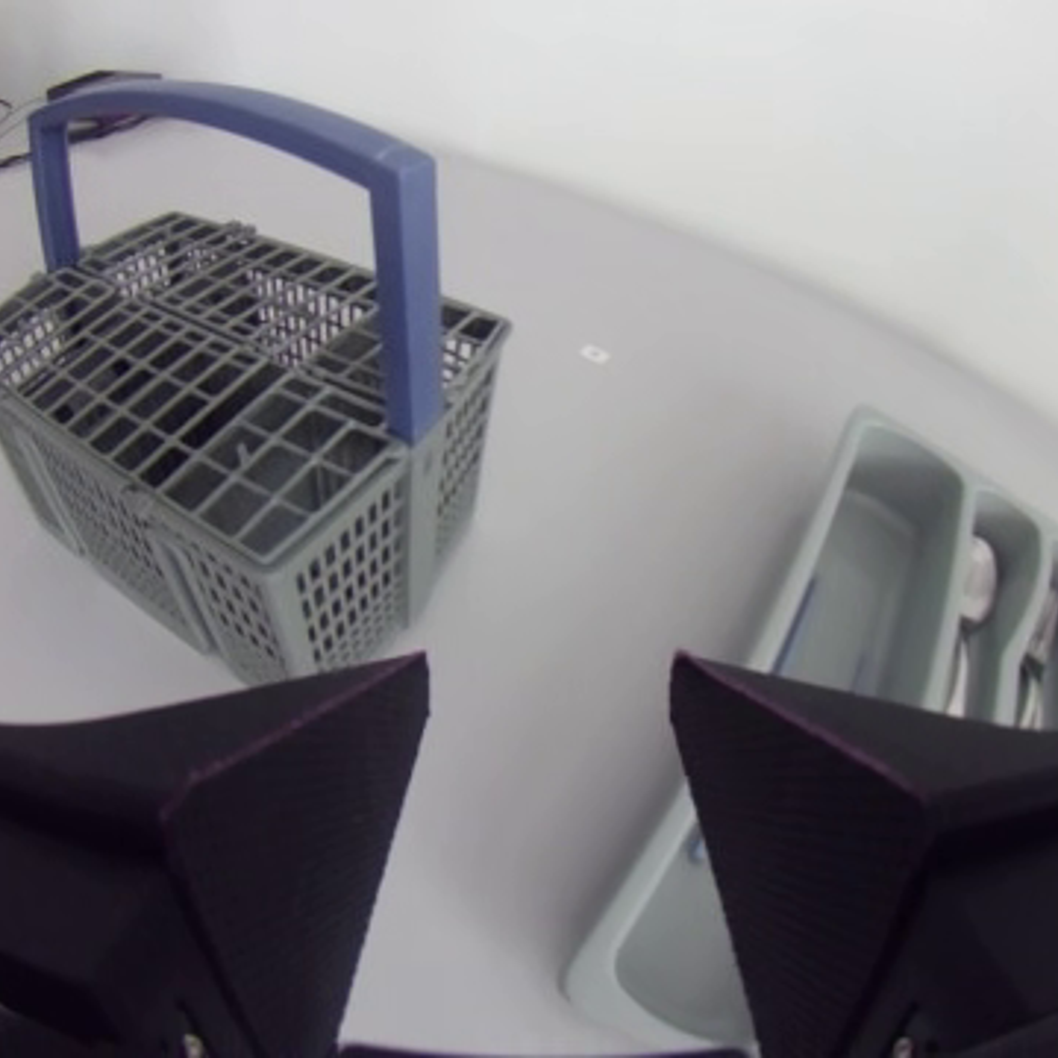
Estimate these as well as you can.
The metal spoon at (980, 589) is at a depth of 34.6 centimeters.
